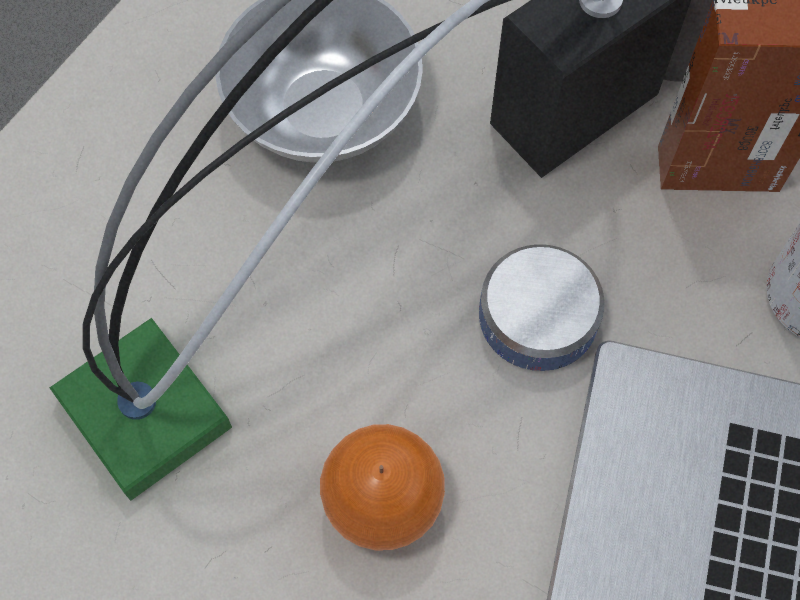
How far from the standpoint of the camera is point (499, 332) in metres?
0.832

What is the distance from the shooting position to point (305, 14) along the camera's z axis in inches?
26.71

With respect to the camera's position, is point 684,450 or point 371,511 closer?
point 371,511

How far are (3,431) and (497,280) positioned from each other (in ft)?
1.163

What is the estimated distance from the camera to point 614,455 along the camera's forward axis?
820 millimetres

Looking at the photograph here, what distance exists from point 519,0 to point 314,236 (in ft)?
0.863

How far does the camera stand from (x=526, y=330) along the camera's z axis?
2.727 feet

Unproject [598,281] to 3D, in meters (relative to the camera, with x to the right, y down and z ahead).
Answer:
(0.137, -0.013, 0.849)

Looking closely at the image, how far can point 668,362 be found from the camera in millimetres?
847

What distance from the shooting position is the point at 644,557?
0.794 m

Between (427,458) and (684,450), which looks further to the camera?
(684,450)

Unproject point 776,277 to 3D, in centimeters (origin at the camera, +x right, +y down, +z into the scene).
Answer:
(26.2, -1.6, 85.2)

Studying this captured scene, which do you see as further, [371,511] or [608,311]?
[608,311]

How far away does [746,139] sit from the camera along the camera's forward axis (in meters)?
0.844

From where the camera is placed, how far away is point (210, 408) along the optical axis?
82.0 cm

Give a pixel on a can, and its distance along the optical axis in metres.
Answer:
[540,307], 0.838 metres

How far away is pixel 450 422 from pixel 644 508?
14.1 cm

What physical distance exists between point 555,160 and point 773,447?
0.257m
